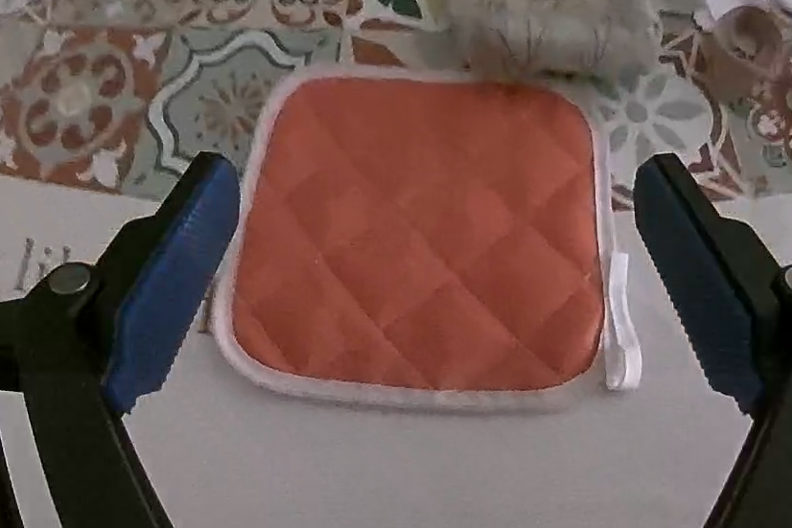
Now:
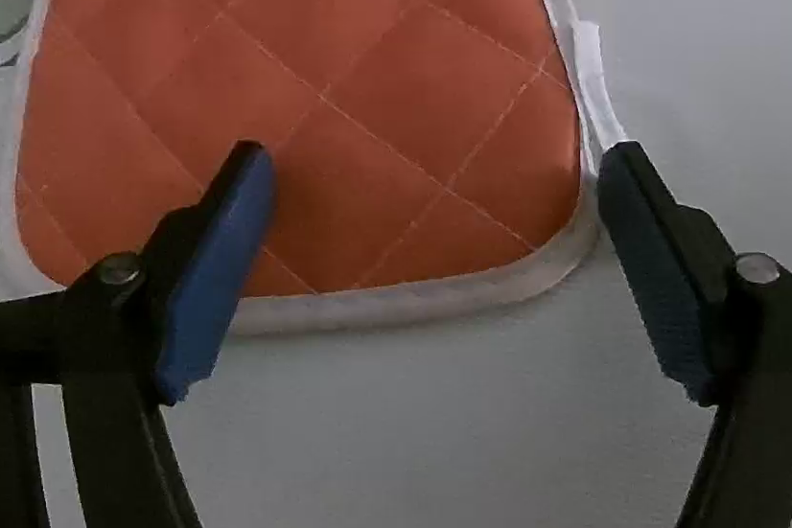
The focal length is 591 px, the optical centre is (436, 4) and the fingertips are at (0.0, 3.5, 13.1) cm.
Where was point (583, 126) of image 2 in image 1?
[606, 317]
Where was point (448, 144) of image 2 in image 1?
[523, 315]
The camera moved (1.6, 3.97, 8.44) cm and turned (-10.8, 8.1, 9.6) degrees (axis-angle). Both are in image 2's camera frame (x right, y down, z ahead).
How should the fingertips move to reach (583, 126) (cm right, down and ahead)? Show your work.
Same point in image 1: (606, 317)
Lens distortion: too large to triangulate
Estimated depth ≈ 12.8 cm
Right of the camera = (x - centre x) × depth / focal length = (583 - 436) × 12.8 / 591 = 3.2 cm
Down from the camera = (y - centre y) × depth / focal length = (126 - 4) × 12.8 / 591 = 2.6 cm
Offset = (right, down, depth) - fingertips = (3.2, 2.6, 12.8) - (0.0, 3.5, 13.1) = (3.2, -0.9, -0.3) cm
Would the fingertips close on that exact spot? maybe
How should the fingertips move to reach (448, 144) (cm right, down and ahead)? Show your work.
Same point in image 1: (523, 315)
Lens distortion: too large to triangulate
Estimated depth ≈ 12.5 cm
Right of the camera = (x - centre x) × depth / focal length = (448 - 436) × 12.5 / 591 = 0.3 cm
Down from the camera = (y - centre y) × depth / focal length = (144 - 4) × 12.5 / 591 = 3.0 cm
Offset = (right, down, depth) - fingertips = (0.3, 3.0, 12.5) - (0.0, 3.5, 13.1) = (0.3, -0.5, -0.6) cm
Would the fingertips close on that exact spot? yes
